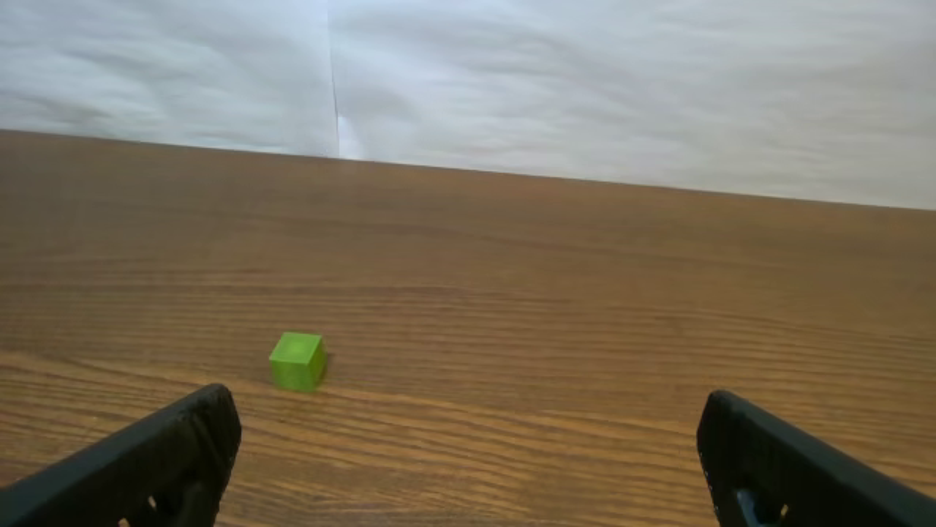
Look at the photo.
Can you tell me the distance from the gripper's fingers to the green cube at 297,357 (cm)? Tell me briefly.
23.9 cm away.
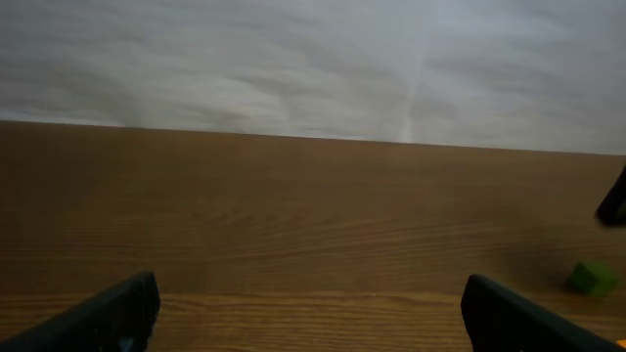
Can you tell me the distance from the gripper's fingers to the green cube at 594,279 (cm)? Tell me briefly.
39.5 cm away.
